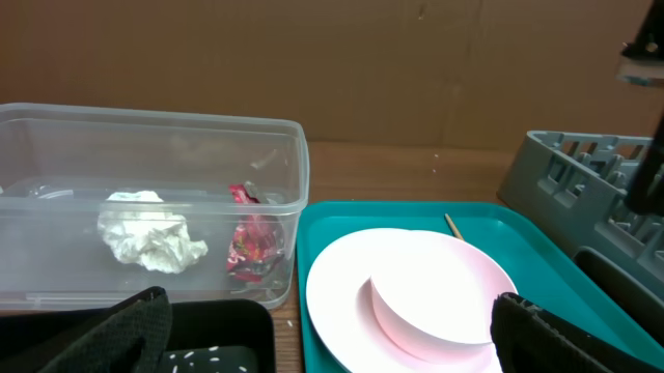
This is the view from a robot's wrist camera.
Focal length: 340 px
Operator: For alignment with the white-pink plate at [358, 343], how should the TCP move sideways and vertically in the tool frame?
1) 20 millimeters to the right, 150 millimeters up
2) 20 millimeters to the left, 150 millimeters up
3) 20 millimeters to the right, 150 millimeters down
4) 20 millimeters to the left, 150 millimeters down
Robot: 3)
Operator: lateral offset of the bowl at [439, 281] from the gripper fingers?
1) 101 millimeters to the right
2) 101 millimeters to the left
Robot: 1)
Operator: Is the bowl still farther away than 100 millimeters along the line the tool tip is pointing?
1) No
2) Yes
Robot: 2)
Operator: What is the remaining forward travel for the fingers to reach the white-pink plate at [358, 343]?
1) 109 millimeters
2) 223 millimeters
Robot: 1)
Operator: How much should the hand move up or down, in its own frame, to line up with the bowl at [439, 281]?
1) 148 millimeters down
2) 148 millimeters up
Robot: 1)
